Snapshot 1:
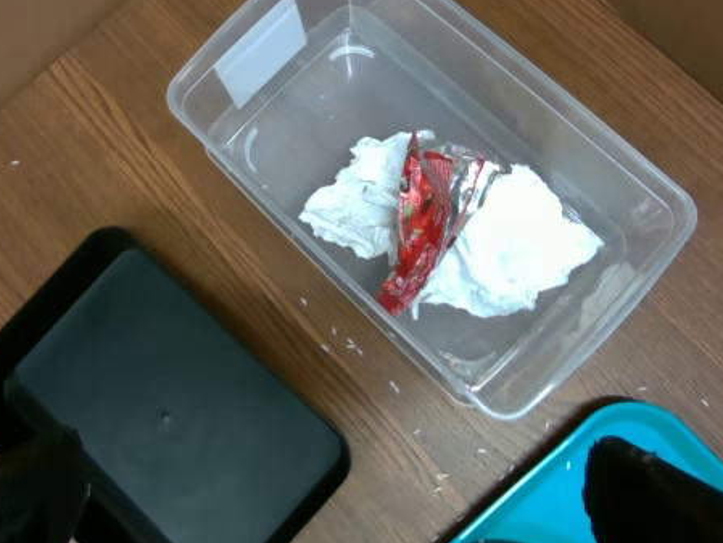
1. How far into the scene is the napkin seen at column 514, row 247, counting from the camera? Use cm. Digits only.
40.5
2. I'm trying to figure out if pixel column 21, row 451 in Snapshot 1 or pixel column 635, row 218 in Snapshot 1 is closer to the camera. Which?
pixel column 21, row 451 in Snapshot 1
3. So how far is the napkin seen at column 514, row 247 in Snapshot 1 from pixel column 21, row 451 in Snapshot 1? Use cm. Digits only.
37.1
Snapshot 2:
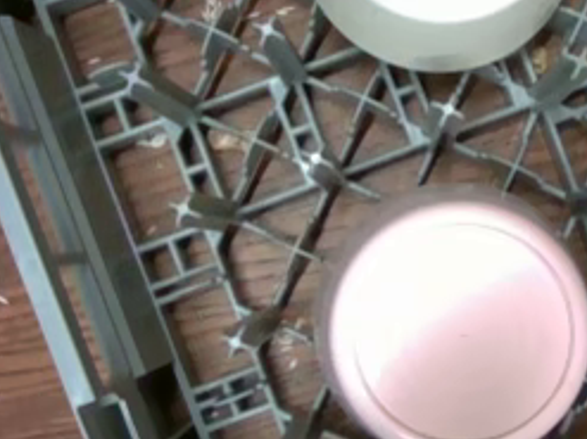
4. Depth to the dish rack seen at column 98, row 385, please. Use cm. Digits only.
29.4
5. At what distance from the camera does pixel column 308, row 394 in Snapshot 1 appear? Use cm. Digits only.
41.7
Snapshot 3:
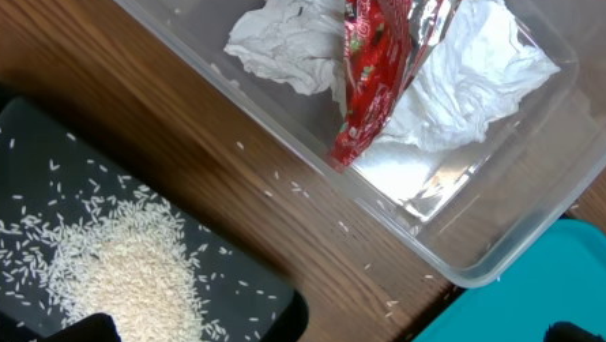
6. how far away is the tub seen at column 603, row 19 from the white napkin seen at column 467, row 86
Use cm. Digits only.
8.8
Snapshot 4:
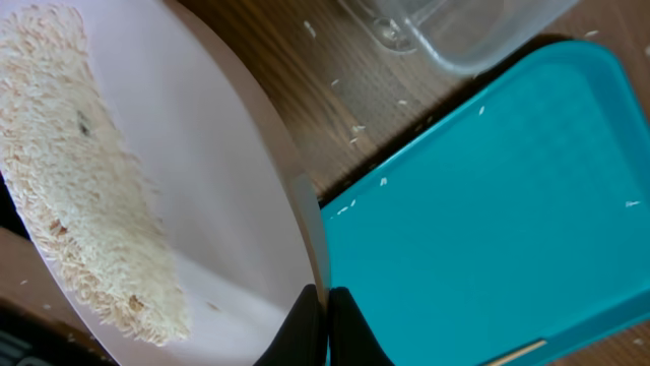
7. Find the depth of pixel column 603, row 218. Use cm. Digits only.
28.4
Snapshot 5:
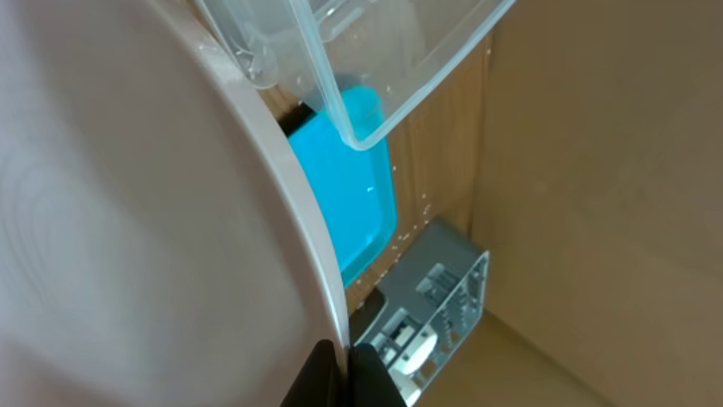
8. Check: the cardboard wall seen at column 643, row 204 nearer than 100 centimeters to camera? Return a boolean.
true
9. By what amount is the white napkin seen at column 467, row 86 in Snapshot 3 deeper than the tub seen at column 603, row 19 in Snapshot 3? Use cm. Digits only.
4.7
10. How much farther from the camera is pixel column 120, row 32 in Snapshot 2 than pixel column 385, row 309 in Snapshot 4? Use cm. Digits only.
6.4
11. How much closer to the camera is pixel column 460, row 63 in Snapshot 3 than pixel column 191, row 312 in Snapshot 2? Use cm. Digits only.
7.9
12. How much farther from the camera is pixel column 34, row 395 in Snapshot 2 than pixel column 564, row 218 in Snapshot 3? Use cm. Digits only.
6.3
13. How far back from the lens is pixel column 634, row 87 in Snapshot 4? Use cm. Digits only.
23.8
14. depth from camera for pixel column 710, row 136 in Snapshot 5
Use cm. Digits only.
45.1
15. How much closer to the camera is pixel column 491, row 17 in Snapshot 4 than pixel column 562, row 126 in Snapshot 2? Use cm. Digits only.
14.4
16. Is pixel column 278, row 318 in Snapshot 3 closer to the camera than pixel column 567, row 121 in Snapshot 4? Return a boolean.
false
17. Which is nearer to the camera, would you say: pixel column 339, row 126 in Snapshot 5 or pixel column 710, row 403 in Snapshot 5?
pixel column 339, row 126 in Snapshot 5
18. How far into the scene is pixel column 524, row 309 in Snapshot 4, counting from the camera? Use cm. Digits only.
33.2
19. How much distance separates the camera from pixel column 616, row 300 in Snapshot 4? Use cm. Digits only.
32.9
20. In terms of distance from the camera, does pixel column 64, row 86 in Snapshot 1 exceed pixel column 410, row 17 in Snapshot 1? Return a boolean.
true
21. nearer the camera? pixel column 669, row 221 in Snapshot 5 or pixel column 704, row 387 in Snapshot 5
pixel column 669, row 221 in Snapshot 5
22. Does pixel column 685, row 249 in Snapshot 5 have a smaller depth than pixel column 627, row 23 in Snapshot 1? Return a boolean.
false
